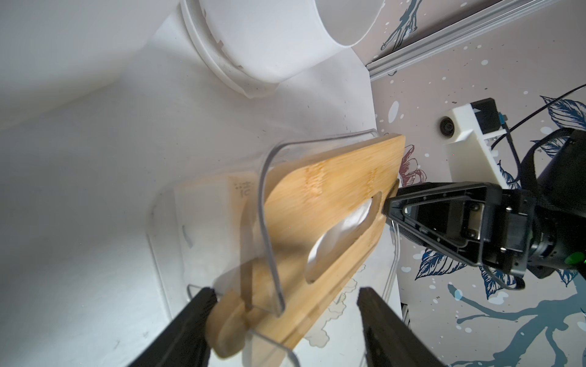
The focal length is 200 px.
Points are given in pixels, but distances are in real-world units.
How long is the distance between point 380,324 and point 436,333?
0.775m

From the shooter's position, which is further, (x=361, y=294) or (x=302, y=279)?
(x=302, y=279)

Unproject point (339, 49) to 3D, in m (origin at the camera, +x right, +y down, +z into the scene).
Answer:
(0.038, -0.093, 0.156)

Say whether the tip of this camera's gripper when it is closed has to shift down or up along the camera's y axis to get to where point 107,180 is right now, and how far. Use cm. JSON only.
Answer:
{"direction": "up", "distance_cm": 5.0}

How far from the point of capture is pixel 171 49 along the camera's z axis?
0.156 metres

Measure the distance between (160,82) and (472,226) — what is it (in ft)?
0.851

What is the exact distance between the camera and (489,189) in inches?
6.75

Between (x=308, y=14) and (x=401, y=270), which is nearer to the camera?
(x=308, y=14)

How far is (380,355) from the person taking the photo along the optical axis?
0.078 metres

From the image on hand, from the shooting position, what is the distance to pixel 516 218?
0.508 feet

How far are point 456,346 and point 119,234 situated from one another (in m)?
0.848

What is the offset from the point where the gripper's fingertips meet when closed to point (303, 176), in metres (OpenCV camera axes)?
(0.007, -0.052, 0.007)

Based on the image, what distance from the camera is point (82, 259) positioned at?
0.106 meters

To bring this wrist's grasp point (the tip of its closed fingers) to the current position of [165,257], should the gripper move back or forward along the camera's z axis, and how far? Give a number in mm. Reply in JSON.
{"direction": "forward", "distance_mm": 41}

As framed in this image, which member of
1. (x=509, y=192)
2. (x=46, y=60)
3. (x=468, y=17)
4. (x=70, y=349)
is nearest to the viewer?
(x=46, y=60)

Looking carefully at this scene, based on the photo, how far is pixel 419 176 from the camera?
0.640 m

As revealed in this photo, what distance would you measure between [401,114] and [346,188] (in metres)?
0.654

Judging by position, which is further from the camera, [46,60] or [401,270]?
[401,270]

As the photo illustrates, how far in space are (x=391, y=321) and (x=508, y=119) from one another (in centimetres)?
71.0

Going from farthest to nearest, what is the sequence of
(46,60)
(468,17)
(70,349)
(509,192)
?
(468,17) → (509,192) → (70,349) → (46,60)

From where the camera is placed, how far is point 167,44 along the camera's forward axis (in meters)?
0.154

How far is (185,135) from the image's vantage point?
0.514ft

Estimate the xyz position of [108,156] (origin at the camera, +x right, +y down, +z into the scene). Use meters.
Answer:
(-0.105, -0.012, 0.119)

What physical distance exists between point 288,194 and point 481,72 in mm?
739

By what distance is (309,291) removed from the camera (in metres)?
0.122

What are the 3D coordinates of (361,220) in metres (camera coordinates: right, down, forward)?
(0.068, 0.036, 0.194)

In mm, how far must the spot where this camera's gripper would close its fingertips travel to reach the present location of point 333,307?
246
